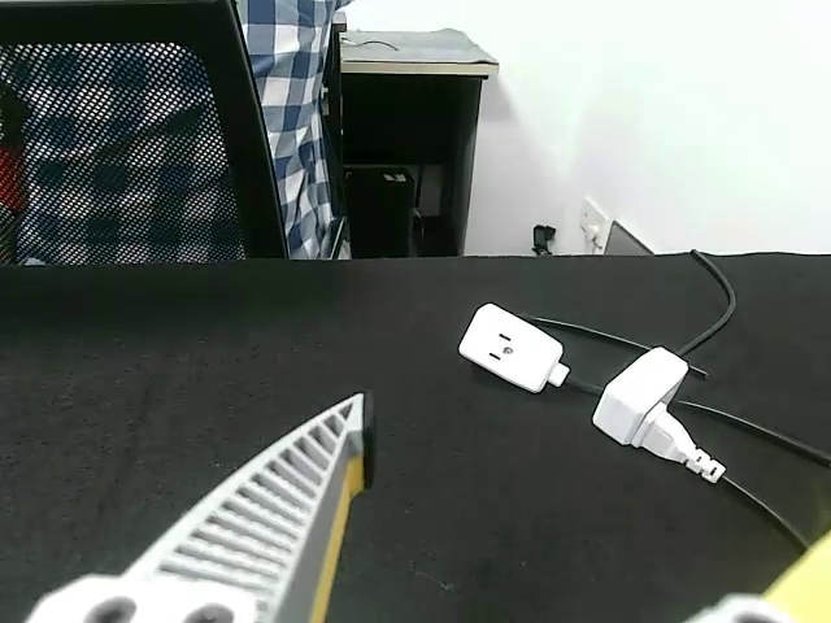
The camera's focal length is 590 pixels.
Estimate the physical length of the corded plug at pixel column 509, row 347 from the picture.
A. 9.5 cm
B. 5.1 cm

B

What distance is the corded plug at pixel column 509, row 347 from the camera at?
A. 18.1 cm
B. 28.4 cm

B

